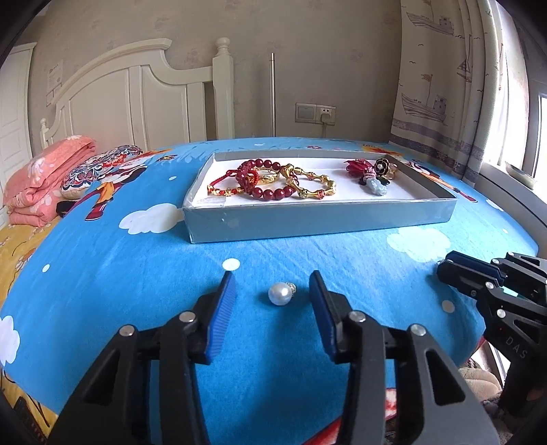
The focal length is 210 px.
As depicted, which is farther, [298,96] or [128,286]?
[298,96]

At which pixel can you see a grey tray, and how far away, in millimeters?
(321, 219), 163 millimeters

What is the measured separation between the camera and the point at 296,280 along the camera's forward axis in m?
0.132

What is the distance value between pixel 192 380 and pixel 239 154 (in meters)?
0.285

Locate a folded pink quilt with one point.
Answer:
(44, 177)

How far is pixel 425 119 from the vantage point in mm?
485

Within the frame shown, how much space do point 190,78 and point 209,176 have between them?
734 mm

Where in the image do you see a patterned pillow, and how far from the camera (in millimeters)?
(99, 167), 485 millimeters

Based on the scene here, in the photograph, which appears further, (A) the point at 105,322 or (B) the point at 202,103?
(B) the point at 202,103

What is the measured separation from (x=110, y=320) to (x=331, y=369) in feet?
0.437

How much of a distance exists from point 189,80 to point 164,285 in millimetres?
881

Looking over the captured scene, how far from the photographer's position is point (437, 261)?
0.140 meters

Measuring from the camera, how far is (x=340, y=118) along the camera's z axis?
79.5cm

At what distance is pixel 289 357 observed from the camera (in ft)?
0.292

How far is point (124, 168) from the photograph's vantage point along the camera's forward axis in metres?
0.341

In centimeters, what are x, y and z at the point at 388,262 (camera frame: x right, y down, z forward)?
(8.9, 2.9, 14.4)

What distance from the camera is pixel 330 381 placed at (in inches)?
3.01

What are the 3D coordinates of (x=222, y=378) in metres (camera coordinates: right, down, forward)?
(-0.024, 0.072, 0.079)

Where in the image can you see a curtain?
(444, 75)

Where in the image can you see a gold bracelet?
(312, 186)

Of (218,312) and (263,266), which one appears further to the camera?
(263,266)

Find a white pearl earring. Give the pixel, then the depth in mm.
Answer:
(277, 293), 113 mm

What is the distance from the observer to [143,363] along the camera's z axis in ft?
0.173
